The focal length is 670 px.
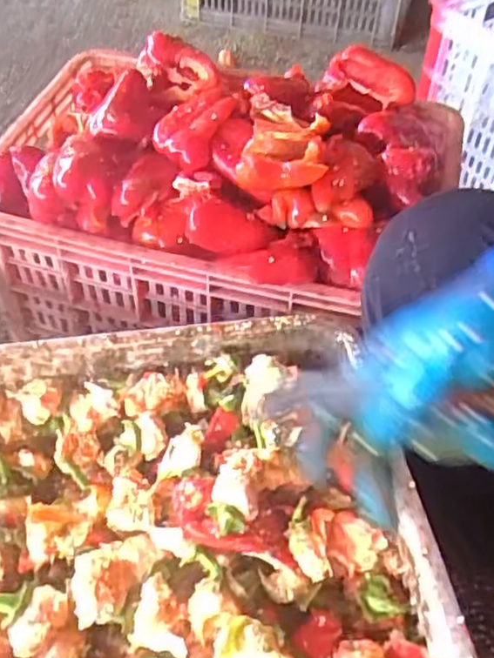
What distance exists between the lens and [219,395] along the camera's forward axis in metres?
0.599

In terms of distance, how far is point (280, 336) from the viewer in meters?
0.609

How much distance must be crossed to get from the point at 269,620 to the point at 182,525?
88 millimetres

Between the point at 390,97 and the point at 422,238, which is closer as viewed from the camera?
the point at 422,238

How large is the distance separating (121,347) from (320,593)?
252 millimetres

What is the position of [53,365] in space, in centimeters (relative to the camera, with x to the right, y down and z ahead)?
(-17.1, 3.2, 58.5)

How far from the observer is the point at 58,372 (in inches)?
23.29

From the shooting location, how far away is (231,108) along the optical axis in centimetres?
68.2

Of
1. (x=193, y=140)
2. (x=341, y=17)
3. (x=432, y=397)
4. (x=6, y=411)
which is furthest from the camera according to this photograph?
(x=341, y=17)

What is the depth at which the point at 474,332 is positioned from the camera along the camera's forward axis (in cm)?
33.8

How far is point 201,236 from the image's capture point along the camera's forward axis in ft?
2.030

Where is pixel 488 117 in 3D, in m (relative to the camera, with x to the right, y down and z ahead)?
(0.365, -0.321, 1.015)

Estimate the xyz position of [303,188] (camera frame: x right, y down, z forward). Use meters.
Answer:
(0.052, -0.130, 0.612)

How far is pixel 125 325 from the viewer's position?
28.57 inches

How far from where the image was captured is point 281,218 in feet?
2.122

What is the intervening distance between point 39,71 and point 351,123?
31.98 inches

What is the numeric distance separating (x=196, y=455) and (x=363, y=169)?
0.317 meters

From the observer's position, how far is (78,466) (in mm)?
570

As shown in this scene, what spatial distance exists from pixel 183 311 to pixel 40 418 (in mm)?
189

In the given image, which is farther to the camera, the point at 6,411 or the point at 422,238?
the point at 6,411

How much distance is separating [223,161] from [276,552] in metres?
0.363

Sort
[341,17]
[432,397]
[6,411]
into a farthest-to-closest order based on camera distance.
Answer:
1. [341,17]
2. [6,411]
3. [432,397]

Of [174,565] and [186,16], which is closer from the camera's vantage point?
[174,565]
